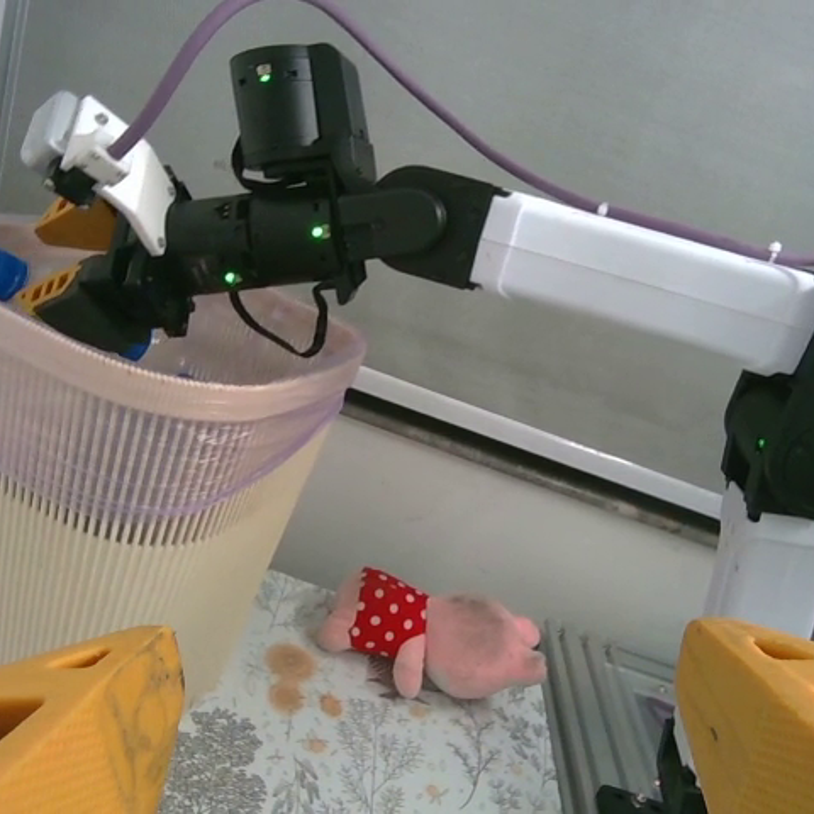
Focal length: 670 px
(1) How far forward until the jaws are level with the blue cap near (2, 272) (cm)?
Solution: 34.4cm
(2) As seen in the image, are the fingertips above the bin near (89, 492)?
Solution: no
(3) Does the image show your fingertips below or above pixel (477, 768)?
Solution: above
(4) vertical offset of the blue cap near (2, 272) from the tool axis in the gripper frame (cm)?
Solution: down 3.1cm
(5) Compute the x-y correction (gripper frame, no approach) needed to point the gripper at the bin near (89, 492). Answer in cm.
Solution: left 16.5cm, down 10.6cm
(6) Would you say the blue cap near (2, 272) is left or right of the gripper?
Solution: left
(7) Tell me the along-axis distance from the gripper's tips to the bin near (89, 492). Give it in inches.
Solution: 8.1in
